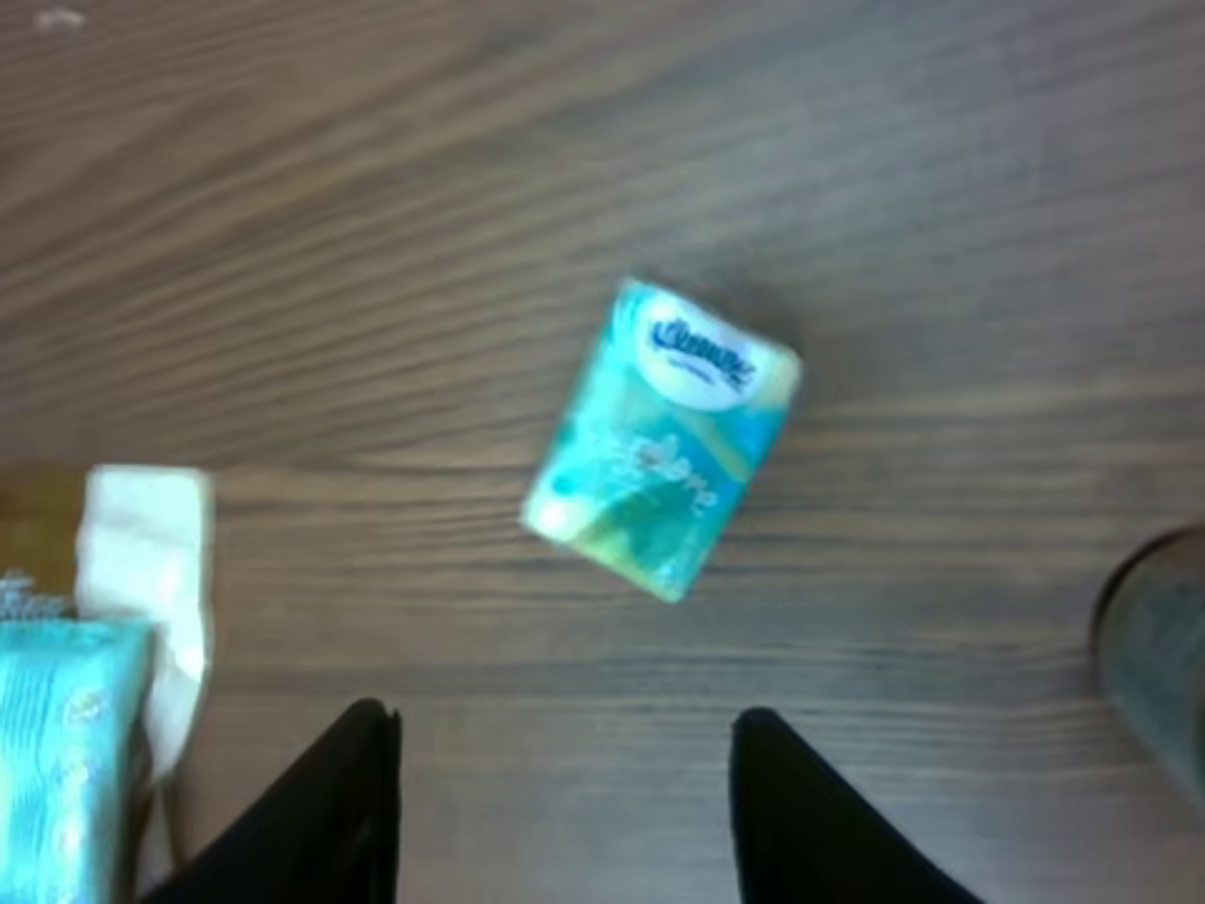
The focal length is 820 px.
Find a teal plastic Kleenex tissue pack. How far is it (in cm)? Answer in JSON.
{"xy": [681, 400], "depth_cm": 20.6}
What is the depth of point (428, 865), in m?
0.282
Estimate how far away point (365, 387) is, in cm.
26.1
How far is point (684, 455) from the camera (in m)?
0.208
